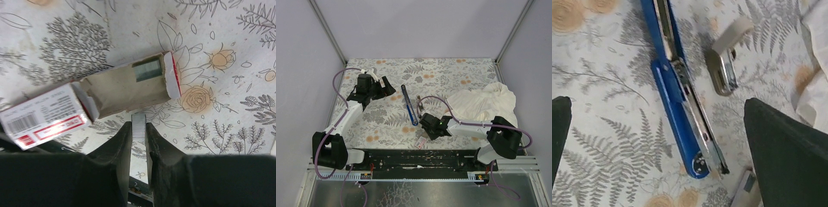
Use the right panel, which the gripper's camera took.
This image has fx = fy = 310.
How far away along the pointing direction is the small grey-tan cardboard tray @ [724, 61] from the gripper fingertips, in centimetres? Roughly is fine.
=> 15
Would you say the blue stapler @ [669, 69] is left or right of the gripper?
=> right
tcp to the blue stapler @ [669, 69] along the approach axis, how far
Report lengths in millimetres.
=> 115
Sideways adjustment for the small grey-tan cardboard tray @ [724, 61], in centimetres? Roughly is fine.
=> right by 8
